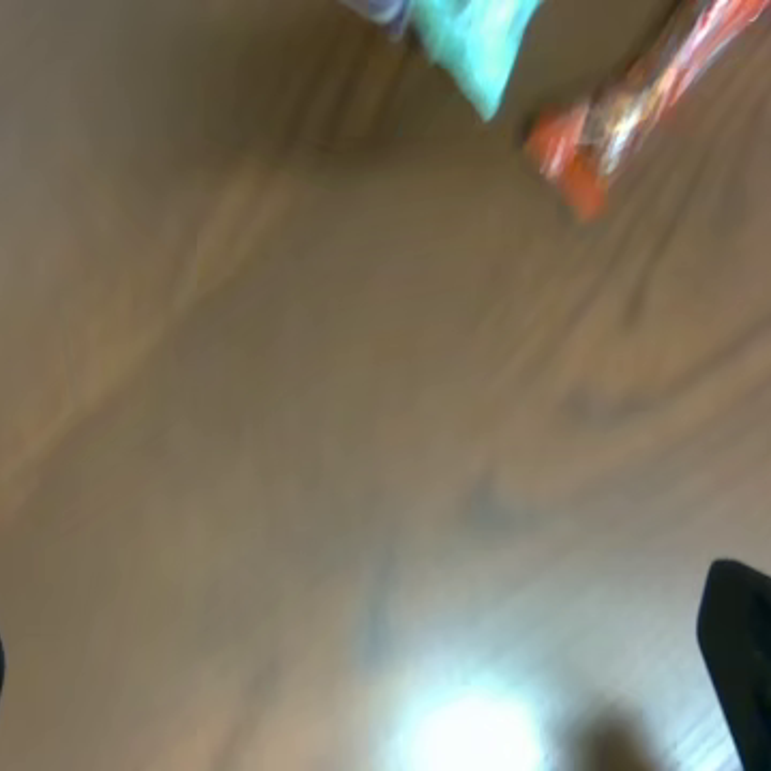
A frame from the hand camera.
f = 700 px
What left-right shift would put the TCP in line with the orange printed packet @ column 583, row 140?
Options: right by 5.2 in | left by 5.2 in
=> right by 5.2 in
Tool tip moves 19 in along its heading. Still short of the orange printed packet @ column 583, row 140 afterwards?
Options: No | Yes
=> No
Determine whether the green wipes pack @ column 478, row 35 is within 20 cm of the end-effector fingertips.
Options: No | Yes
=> No
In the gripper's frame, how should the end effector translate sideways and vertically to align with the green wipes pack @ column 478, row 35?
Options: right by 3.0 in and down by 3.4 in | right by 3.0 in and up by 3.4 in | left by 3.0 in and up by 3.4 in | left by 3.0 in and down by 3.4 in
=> right by 3.0 in and up by 3.4 in
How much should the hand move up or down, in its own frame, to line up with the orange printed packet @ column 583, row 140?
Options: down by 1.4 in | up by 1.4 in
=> up by 1.4 in
